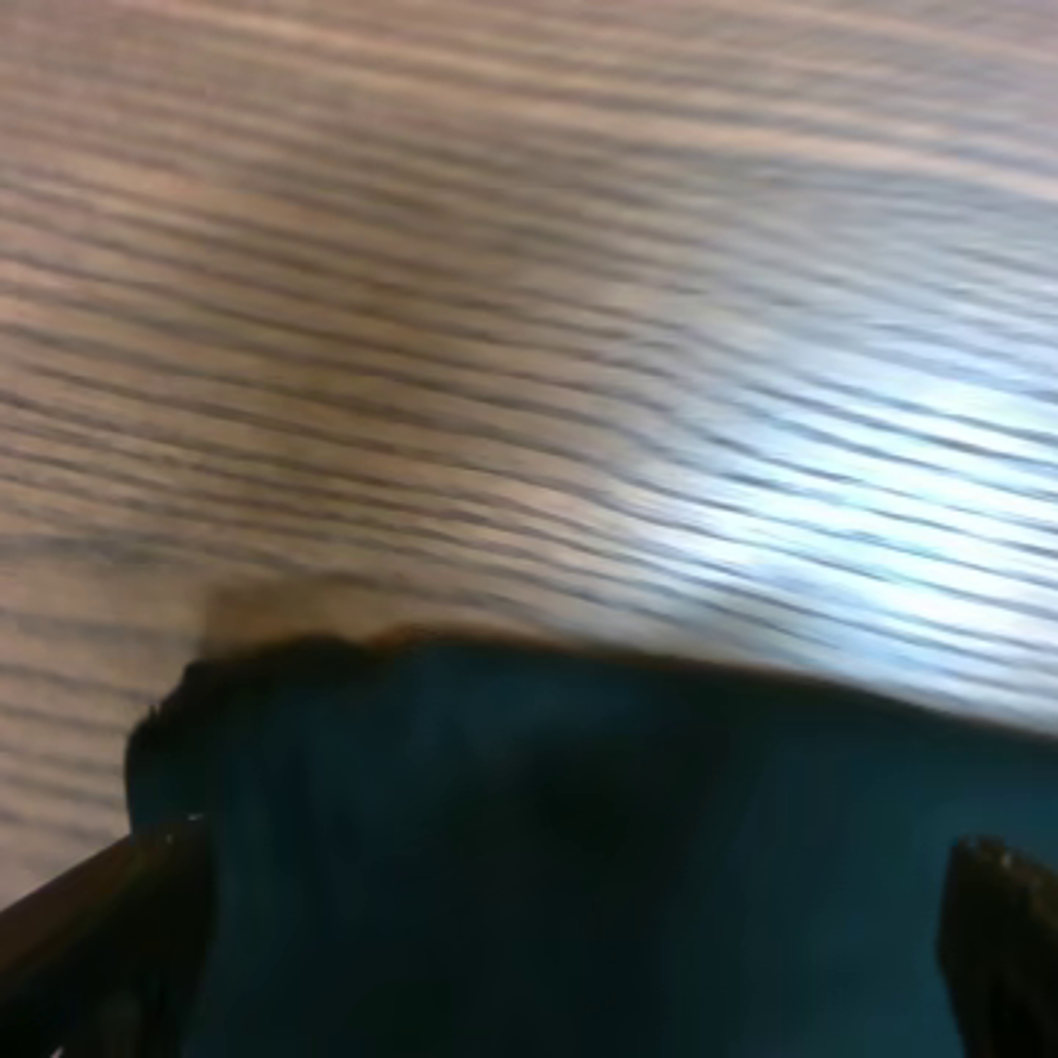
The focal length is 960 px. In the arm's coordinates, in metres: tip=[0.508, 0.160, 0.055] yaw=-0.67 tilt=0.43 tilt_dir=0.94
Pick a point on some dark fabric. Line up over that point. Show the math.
Dark fabric: pixel (592, 856)
Where the gripper would land: (585, 730)
Gap right in the picture ≈ 0.001 m
Gap up in the picture ≈ -0.021 m
Picture right, in the arm's axes = (cos(yaw), sin(yaw)) = (cos(-0.67), sin(-0.67)) = (0.784, -0.621)
Picture up, in the arm's axes = (-sin(yaw), cos(yaw)) = (0.621, 0.784)
Move = gap right × picture right + gap up × picture up = 0.001 × (0.784, -0.621) + (-0.021) × (0.621, 0.784) = (-0.012, -0.017) m
New position = tip + move = (0.508, 0.160) + (-0.012, -0.017) = (0.496, 0.143) m
Length of the move = √((-0.012)² + (-0.017)²) = 0.021 m
Lined up to begin with (within 0.02 m)? 0.021 ≥ 0.02, so no
